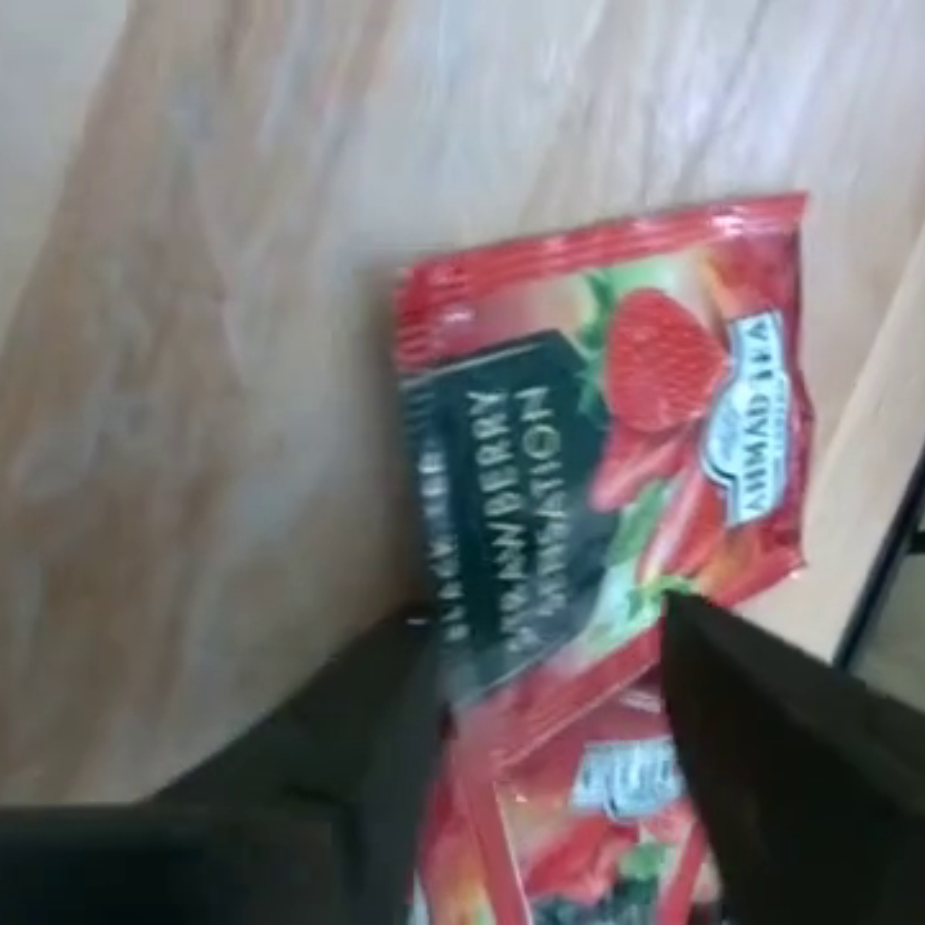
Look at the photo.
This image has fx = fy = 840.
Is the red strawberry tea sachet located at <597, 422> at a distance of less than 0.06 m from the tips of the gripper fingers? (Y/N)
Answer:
Y
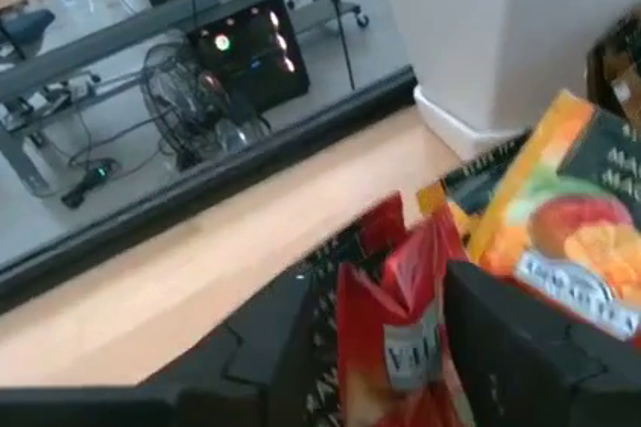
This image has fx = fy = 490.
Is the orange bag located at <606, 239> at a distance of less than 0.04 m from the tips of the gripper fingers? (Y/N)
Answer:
N
